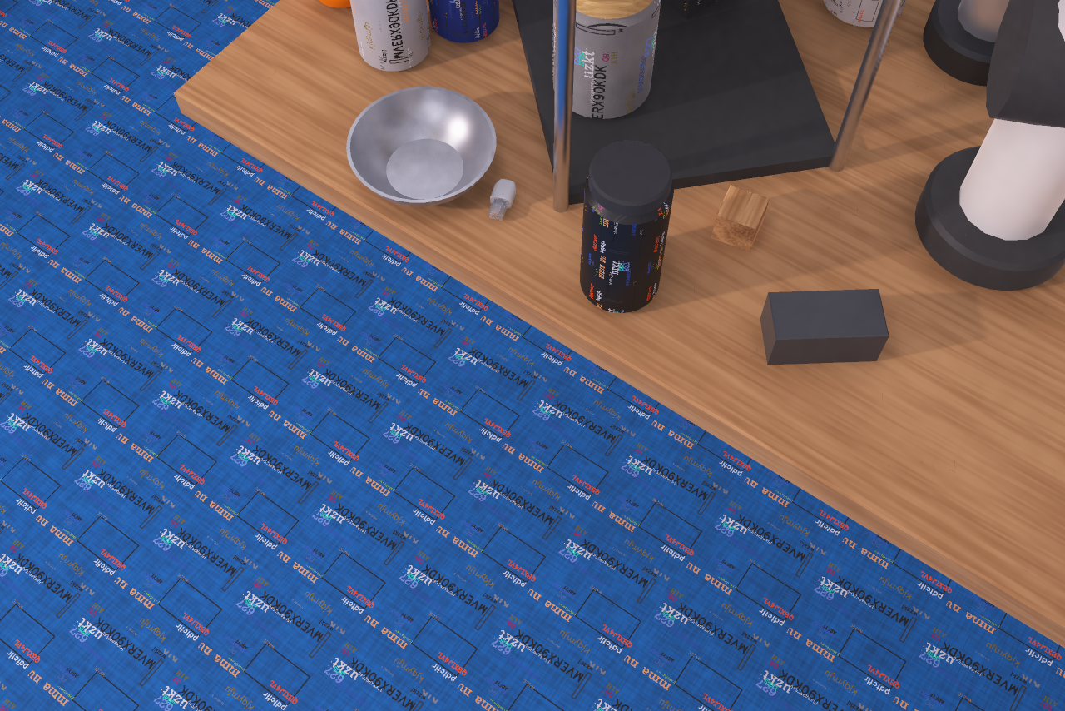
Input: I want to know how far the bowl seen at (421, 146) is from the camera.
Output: The depth at the bowl seen at (421, 146) is 98.6 centimetres.
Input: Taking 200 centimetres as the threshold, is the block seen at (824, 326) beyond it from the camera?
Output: Nope
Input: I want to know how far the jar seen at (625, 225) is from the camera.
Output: The jar seen at (625, 225) is at a depth of 80.1 centimetres.
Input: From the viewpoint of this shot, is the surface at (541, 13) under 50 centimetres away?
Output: Nope
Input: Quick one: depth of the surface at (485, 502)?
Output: The picture puts the surface at (485, 502) at a depth of 173.5 centimetres.
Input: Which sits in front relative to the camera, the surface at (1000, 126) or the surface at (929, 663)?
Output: Between the surface at (1000, 126) and the surface at (929, 663), the lens is nearest to the surface at (1000, 126).
